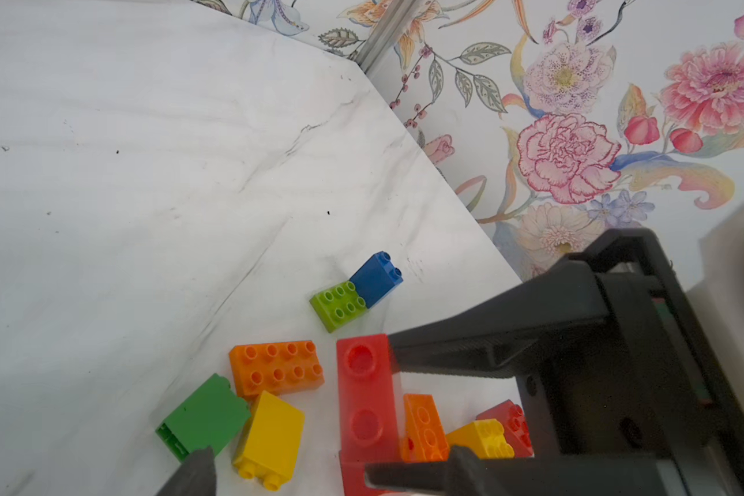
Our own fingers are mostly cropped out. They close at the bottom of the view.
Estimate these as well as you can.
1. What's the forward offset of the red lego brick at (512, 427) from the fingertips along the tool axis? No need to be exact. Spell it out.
Sixteen centimetres
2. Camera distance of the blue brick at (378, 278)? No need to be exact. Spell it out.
Thirty-four centimetres
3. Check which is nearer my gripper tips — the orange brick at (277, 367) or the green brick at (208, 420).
The green brick
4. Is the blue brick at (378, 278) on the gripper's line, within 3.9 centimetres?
No
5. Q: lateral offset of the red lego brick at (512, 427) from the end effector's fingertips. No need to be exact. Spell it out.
Fifteen centimetres to the right
